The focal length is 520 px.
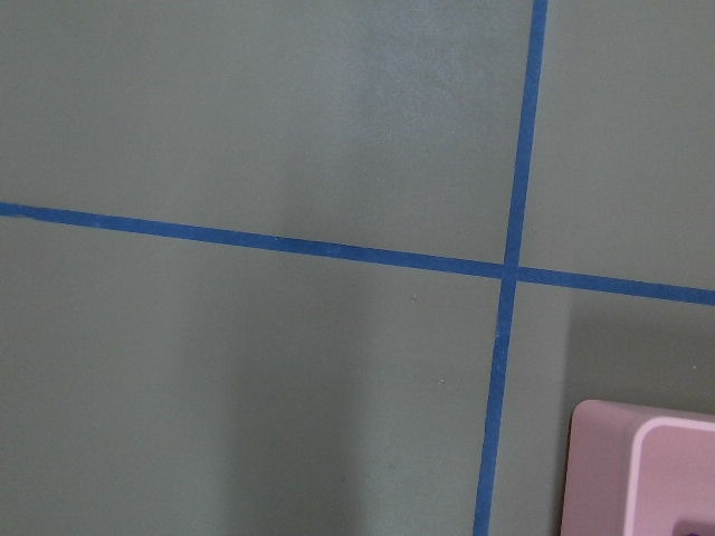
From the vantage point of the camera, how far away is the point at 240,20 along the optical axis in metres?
0.364

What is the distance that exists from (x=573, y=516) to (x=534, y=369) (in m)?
0.089

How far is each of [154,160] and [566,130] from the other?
284 millimetres

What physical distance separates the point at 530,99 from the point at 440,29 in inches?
3.10

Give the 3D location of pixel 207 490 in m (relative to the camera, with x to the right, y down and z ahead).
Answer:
(-0.101, 0.149, 0.342)

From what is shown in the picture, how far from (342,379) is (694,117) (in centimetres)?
29.5

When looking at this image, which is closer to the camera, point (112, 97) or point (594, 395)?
point (594, 395)

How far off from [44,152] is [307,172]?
0.616 ft

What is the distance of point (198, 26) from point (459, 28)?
0.184 metres

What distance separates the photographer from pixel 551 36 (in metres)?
0.355

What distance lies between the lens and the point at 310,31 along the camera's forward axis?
36.2 cm

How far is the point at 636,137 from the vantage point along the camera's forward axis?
1.140 ft

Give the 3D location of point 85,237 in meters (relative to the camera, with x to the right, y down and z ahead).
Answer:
(-0.190, -0.020, 0.358)

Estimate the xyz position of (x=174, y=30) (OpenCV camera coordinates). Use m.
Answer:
(-0.130, -0.167, 0.366)

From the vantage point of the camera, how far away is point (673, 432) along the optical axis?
0.330m

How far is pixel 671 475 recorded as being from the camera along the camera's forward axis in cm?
32.9

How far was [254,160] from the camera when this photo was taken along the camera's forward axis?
35.7cm

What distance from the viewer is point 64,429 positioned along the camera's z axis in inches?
13.72

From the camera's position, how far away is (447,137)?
0.353 meters
